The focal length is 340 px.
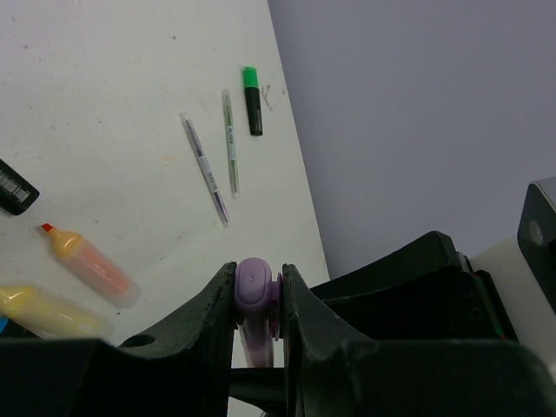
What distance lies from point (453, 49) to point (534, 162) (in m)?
0.232

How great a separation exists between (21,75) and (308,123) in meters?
0.526

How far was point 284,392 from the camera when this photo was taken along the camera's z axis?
0.502 ft

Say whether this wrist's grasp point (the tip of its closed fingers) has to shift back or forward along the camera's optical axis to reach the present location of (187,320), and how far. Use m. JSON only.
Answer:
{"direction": "back", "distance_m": 0.063}

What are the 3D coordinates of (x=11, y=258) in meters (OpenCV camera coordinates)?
(-0.196, 0.034, 0.241)

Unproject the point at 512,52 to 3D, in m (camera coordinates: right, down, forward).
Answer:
(0.363, -0.251, 0.530)

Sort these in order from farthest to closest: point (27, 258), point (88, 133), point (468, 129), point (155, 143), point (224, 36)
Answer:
1. point (468, 129)
2. point (224, 36)
3. point (155, 143)
4. point (88, 133)
5. point (27, 258)

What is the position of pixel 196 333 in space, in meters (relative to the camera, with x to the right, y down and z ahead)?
(-0.020, 0.028, 0.076)

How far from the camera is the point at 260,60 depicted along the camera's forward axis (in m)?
0.579

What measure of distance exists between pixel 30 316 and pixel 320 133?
0.586 m

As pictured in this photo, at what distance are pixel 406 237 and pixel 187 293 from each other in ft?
1.565

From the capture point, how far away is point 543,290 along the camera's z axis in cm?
13.3

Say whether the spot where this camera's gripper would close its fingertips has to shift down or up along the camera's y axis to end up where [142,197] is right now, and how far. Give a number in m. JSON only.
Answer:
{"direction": "up", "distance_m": 0.038}

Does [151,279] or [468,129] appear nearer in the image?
[151,279]

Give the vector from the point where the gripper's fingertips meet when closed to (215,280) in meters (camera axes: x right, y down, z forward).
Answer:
(-0.016, 0.000, -0.029)

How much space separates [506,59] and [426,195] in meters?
0.256

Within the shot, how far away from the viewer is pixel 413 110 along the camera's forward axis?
2.026 feet

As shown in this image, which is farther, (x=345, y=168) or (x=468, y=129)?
(x=345, y=168)

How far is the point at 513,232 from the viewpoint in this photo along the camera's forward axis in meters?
0.603

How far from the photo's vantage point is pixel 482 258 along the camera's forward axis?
0.526ft

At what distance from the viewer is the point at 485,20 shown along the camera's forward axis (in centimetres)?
53.2

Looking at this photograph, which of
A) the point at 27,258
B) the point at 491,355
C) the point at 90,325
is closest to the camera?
the point at 491,355

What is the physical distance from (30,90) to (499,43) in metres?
0.631

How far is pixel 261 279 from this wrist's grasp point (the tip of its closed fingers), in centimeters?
2.2

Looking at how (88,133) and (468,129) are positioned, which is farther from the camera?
(468,129)

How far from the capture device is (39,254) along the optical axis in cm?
25.7

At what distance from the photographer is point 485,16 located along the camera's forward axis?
20.90 inches
